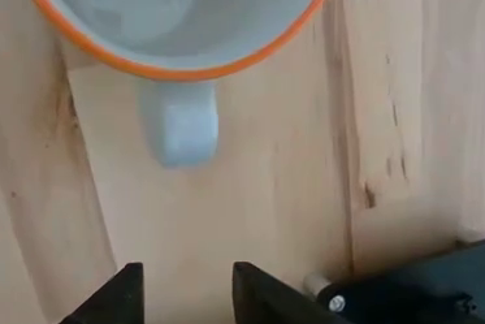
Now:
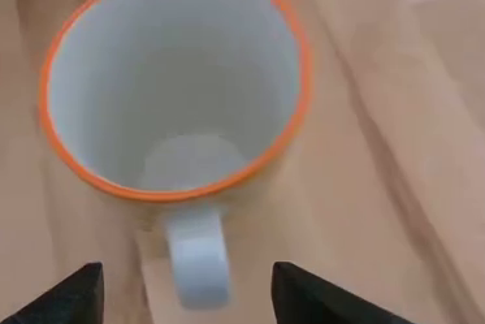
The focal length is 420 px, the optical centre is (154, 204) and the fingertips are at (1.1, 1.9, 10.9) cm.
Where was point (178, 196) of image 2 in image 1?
[179, 76]
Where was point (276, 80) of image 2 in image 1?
out of view
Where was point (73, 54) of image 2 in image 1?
out of view
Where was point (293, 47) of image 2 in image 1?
out of view
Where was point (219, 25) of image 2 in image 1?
out of view
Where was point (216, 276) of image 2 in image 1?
[203, 149]
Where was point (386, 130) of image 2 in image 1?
out of view
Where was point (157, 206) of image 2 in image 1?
[159, 79]
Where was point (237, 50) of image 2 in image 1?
out of view
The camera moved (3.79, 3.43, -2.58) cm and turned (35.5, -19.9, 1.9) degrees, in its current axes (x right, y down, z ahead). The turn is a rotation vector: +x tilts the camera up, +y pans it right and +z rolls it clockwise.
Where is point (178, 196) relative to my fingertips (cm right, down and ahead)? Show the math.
Match in image 1: (179, 76)
Lens distortion: small
With the camera's turn undone = (179, 76) rotated by (-35.5, 19.9, -1.9) degrees = (341, 345)
Parallax in x = 341 − 178 = 163 px
Pixels from centre = 341 − 154 = 187 px
Depth = (focal length × move right − pixels from centre × move ahead) ÷ parallax = (420 × 3.79 − 187 × (-2.58)) ÷ 163 = (1591.8 − (-482.46)) ÷ 163 = 2074.26 ÷ 163 = 12.7 cm
Right of the camera = (x − centre x) × depth ÷ focal length = (178 − 154) × 12.7 ÷ 420 = 0.7 cm
Down from the camera = (y − centre y) × depth ÷ focal length = (196 − 204) × 12.7 ÷ 420 = -0.2 cm
From the fingertips = (right, down, depth) − fingertips = (0.7, -0.2, 12.7) − (1.1, 1.9, 10.9) = (-0.4, -2.1, 1.8) cm
Is that point where the fingertips would close? no
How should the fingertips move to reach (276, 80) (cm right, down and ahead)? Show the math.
Match in image 1: out of view, so can't triangulate
Estimated depth ≈ 14.4 cm
Right of the camera = (x − centre x) × depth ÷ focal length = (276 − 154) × 14.4 ÷ 420 = 4.2 cm
Down from the camera = (y − centre y) × depth ÷ focal length = (80 − 204) × 14.4 ÷ 420 = -4.3 cm
From the fingertips = (right, down, depth) − fingertips = (4.2, -4.3, 14.4) − (1.1, 1.9, 10.9) = (3.1, -6.2, 3.5) cm
Is that point where the fingertips would close? no
